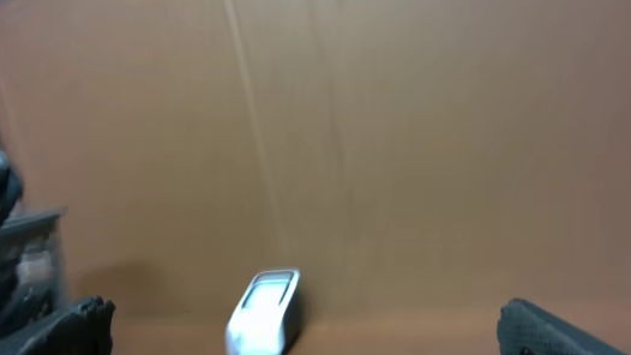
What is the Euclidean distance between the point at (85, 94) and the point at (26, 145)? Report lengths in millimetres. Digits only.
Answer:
239
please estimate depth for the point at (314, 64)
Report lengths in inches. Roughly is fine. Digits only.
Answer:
25
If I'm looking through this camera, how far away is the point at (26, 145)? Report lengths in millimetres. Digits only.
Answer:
907
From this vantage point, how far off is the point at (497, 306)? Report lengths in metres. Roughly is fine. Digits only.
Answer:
0.58
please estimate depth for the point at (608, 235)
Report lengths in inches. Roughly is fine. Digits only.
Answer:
21
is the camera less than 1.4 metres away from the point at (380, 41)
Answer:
yep
